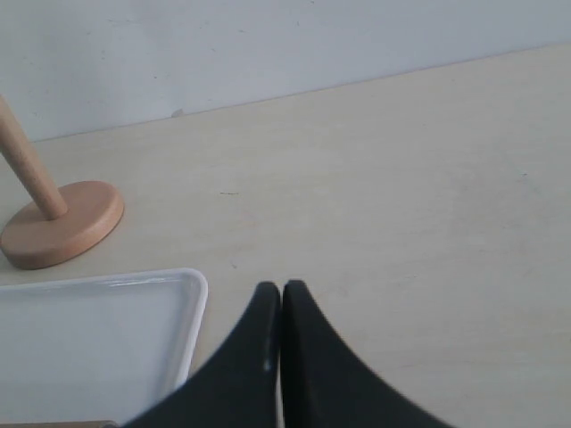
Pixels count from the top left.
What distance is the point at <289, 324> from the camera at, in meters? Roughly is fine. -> Approx. 0.09 meters.
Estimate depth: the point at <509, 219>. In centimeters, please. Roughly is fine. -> Approx. 37 centimeters.
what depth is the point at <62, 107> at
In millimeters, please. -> Approx. 689 millimeters.
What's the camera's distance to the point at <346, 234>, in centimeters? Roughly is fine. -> Approx. 40 centimeters.
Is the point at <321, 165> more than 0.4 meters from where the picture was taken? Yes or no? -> Yes.
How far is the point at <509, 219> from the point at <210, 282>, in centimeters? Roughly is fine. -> Approx. 26 centimeters.
